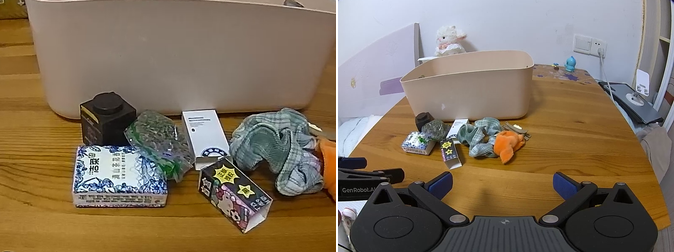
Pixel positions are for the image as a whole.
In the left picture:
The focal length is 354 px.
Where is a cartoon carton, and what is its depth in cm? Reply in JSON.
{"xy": [236, 196], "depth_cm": 23.0}
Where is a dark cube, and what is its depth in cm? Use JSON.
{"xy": [107, 118], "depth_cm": 26.3}
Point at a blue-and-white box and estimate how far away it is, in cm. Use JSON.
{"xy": [118, 183], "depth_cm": 24.0}
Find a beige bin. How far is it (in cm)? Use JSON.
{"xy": [180, 54], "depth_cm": 26.2}
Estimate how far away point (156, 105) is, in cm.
30.1
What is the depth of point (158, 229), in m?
0.239
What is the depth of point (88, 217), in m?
0.246
